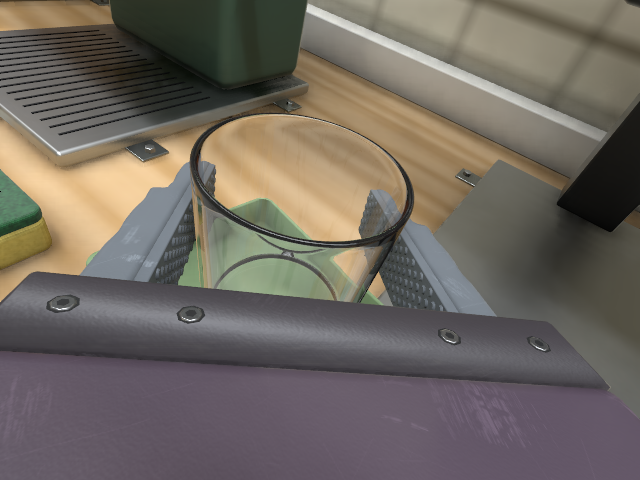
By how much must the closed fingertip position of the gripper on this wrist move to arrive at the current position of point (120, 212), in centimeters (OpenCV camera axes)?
(-13.7, -0.1, 9.9)

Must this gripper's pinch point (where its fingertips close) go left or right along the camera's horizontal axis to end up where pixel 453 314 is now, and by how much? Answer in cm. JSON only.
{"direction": "right", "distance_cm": 4.4}

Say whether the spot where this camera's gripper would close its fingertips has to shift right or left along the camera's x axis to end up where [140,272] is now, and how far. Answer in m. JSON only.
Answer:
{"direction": "left", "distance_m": 0.030}

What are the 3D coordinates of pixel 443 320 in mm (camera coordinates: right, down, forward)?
(27, 17, 80)

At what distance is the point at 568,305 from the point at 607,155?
0.563 ft

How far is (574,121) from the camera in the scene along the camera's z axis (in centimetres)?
49.8

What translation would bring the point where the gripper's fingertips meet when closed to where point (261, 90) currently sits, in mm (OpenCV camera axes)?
(-58, -165, 277)

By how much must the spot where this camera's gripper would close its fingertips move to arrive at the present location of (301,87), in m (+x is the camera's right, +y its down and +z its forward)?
(-0.011, -0.186, 0.319)

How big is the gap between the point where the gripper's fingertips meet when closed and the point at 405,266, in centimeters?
7.3

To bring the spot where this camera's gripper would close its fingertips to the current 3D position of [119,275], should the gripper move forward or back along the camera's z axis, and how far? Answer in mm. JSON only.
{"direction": "back", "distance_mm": 96}

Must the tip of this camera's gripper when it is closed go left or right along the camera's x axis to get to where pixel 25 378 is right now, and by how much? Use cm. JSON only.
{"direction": "left", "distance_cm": 2.4}

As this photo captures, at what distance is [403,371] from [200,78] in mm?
468

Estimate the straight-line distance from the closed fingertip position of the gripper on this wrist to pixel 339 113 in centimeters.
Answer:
35.1

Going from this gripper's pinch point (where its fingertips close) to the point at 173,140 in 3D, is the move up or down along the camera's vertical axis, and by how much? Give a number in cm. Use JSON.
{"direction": "up", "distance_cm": 7.8}

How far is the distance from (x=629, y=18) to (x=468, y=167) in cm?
24.6

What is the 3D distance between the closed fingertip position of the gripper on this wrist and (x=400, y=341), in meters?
0.123

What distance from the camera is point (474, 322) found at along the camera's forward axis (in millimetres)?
82

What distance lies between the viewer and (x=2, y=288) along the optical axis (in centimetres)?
21.9

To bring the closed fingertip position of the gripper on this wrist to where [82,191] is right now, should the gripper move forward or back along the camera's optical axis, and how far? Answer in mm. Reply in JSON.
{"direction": "forward", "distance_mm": 106}

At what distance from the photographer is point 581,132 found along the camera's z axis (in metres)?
0.475
